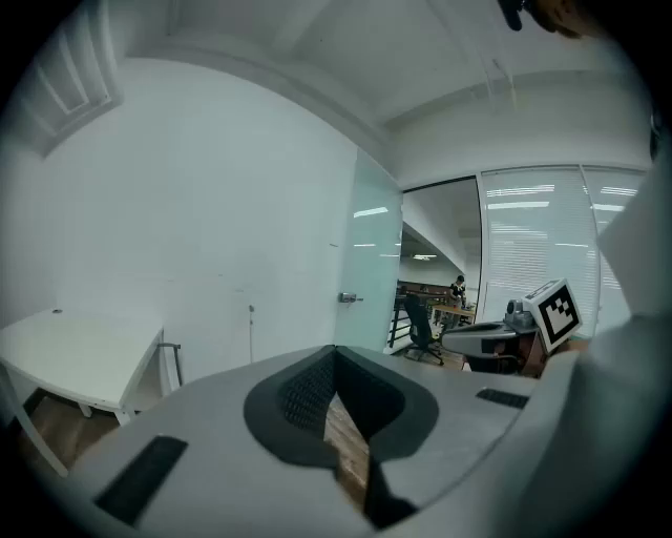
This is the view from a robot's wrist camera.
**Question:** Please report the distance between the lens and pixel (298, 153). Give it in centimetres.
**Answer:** 104.6 cm

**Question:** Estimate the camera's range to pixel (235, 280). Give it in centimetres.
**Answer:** 86.4 cm

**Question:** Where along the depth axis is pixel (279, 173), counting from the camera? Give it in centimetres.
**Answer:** 97.8 cm

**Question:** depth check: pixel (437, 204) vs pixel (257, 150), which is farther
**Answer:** pixel (437, 204)

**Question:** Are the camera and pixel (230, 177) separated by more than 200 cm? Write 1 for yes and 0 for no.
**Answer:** 0

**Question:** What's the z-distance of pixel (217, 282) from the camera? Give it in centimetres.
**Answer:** 79.9 cm

